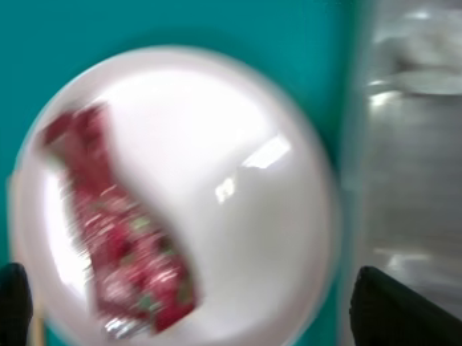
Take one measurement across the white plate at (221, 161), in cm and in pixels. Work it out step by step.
True size ≈ 19.0 cm
Edge pixels: (11, 208), (337, 208)
Size in pixels = 337 - 11 = 326 px
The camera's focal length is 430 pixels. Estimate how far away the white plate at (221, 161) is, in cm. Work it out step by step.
Distance from the camera = focal length * true size / size in pixels = 430 * 19.0 / 326 = 25.1 cm
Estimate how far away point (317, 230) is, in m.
0.22
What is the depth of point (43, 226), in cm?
26.9
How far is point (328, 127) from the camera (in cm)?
23.0
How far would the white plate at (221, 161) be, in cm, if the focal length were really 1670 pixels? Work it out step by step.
Distance from the camera = focal length * true size / size in pixels = 1670 * 19.0 / 326 = 97.3 cm
